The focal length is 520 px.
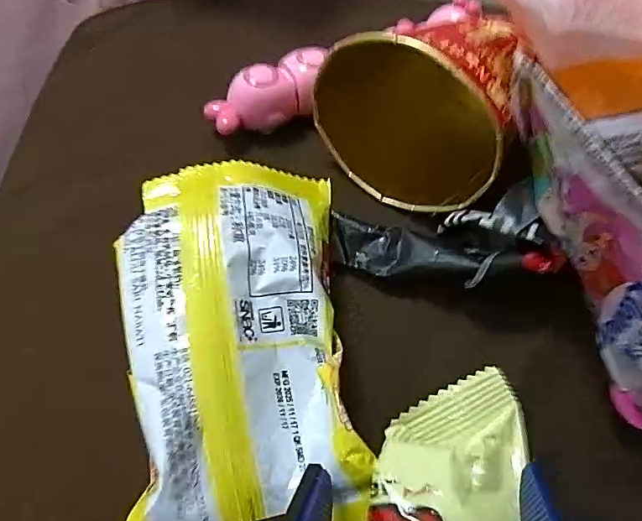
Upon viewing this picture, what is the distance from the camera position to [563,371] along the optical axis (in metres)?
0.153

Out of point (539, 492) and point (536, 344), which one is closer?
point (539, 492)

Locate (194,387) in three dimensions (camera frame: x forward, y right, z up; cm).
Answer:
(12.8, -3.3, -3.1)

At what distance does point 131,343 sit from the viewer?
0.135 m

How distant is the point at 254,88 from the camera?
0.200 m

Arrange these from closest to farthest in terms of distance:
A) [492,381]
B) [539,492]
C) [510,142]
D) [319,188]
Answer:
[539,492] → [492,381] → [510,142] → [319,188]

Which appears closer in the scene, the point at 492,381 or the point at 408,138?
the point at 492,381

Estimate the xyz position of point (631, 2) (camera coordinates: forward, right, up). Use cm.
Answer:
(9.2, 6.6, 6.3)

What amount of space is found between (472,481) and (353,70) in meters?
0.139

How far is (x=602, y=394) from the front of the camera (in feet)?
0.484

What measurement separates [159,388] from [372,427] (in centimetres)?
6.1

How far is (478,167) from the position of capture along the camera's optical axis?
0.162 metres

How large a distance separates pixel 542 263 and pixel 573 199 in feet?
0.091

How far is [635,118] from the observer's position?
3.84 inches

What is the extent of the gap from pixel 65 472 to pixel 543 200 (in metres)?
0.164

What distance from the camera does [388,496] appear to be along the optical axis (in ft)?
0.348

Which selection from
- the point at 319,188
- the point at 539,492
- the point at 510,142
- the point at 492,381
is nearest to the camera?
the point at 539,492

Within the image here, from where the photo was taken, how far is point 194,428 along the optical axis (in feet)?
0.405

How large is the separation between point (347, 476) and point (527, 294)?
0.307ft

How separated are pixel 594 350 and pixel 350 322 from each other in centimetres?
8.5

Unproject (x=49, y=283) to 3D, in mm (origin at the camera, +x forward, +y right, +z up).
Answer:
(169, -99, -4)

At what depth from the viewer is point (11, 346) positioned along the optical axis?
154mm

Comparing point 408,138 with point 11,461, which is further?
point 408,138
